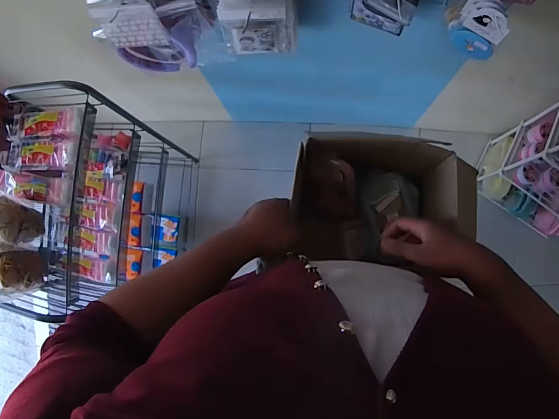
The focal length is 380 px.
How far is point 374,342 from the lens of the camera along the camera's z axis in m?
0.226

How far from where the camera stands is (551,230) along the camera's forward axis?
3.662ft

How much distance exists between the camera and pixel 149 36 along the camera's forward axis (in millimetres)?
503

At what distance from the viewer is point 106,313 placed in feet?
1.136

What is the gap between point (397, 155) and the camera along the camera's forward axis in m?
0.544

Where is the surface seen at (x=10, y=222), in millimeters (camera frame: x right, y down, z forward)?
(-516, 26, 594)

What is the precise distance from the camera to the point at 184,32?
541mm

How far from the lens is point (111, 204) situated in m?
0.865

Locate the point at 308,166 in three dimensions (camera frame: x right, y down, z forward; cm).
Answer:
(4.5, -6.8, 60.0)

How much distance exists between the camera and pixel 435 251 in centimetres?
43.8

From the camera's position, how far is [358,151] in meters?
0.555
